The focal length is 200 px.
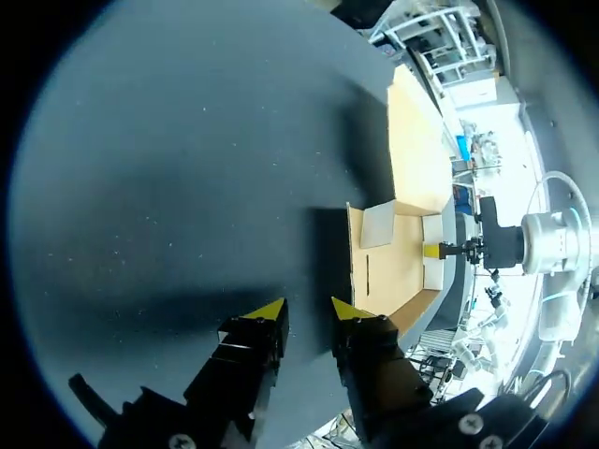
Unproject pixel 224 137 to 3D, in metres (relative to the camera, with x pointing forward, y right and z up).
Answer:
(0.112, -0.057, 0.064)

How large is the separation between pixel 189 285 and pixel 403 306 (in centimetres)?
27.7

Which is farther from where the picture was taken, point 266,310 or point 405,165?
point 405,165

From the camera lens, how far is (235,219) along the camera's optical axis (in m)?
0.118

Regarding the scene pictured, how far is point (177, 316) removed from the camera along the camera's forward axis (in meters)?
0.089

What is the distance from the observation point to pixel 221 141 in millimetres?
111

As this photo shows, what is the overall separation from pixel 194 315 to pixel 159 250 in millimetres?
44

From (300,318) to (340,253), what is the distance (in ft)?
0.221

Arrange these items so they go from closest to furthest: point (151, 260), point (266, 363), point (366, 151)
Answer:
point (266, 363), point (151, 260), point (366, 151)

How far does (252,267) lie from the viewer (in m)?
0.123

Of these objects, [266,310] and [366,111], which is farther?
[366,111]

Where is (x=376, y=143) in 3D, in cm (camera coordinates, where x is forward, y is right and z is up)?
(23.0, 9.0, 11.6)

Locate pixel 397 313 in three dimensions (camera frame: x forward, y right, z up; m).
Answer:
(0.236, 0.123, -0.114)

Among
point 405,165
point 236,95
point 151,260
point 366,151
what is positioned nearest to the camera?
point 151,260

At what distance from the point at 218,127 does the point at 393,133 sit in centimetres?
14.6

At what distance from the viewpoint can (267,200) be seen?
132mm

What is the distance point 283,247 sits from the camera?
13.9cm

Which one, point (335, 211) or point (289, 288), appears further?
point (335, 211)

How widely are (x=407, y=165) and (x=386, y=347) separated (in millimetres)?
174

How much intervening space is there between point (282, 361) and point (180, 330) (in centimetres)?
8.3

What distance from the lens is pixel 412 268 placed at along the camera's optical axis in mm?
279

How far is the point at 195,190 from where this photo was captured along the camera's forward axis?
0.333ft

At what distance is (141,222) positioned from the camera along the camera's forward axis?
0.264 feet
